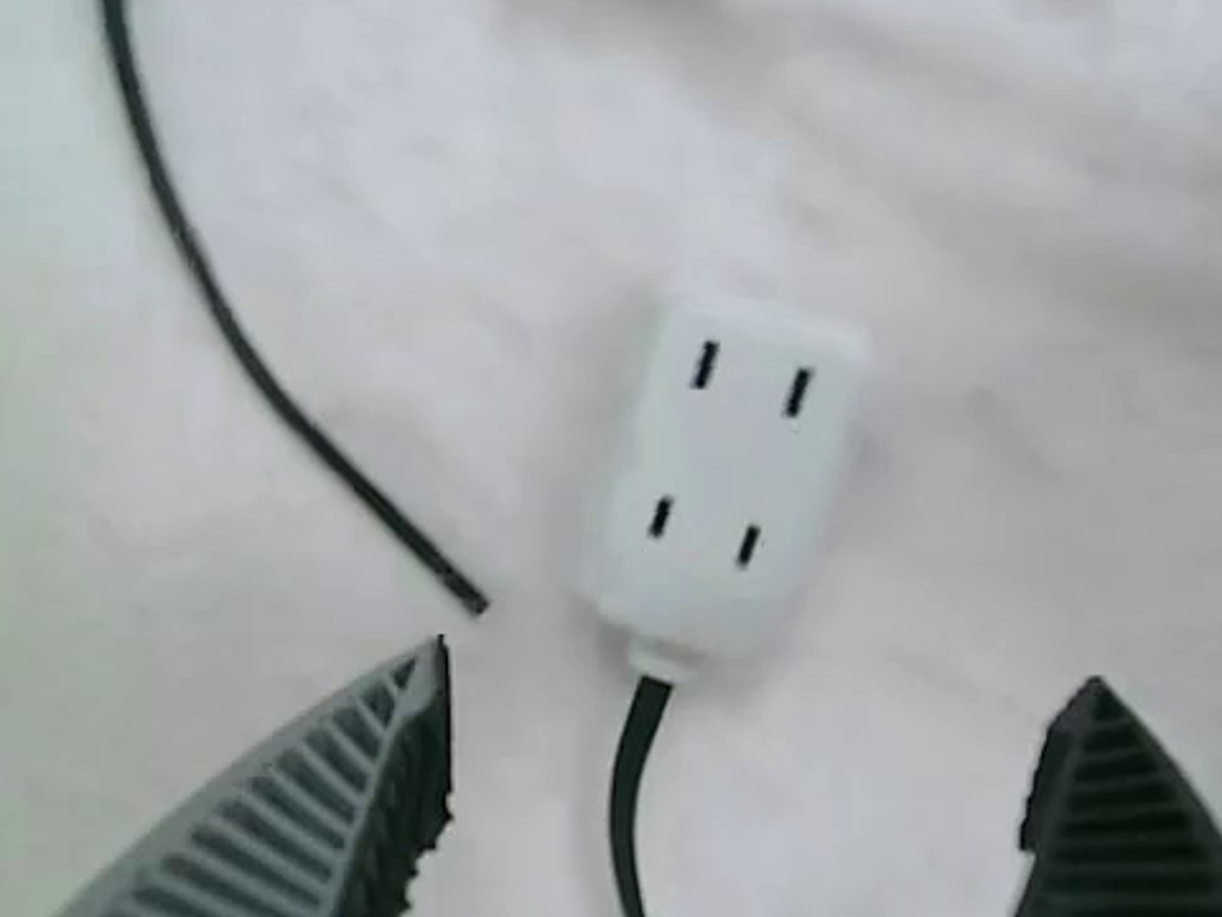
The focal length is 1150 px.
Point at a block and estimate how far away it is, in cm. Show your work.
Location: (726, 475)
Edge pixels: (617, 456), (824, 528)
Size in pixels = sqrt((824 - 617)^2 + (528 - 456)^2) = 219 px
Real size ≈ 3.1 cm
Depth = focal length * real size / size in pixels = 1150 * 3.1 / 219 = 16.3 cm
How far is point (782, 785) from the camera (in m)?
0.17
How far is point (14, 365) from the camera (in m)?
0.19
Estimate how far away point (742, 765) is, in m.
0.18
